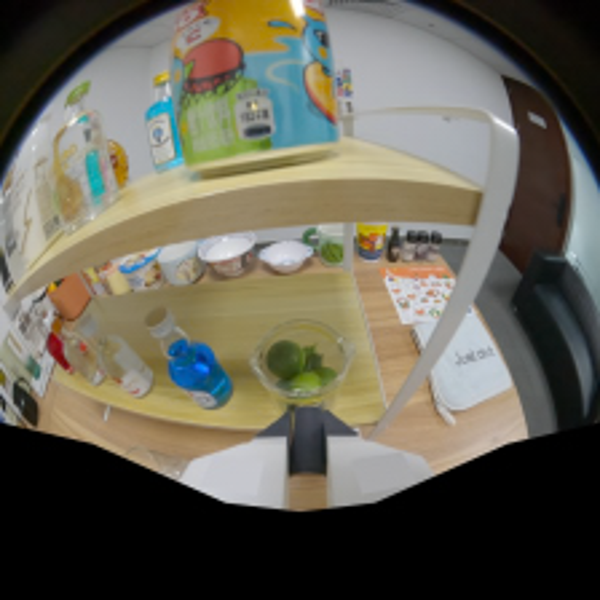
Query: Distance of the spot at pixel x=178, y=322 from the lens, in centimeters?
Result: It's roughly 25.6 cm from the lens.
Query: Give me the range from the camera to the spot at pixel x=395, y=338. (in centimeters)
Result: The depth is 40.6 cm.
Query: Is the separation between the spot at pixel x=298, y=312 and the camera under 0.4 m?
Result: Yes.
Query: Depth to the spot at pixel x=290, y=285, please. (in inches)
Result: Its depth is about 11.4 in.
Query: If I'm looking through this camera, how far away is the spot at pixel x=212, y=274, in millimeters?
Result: It's about 595 mm away.
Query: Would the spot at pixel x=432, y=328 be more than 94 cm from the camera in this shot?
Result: No.
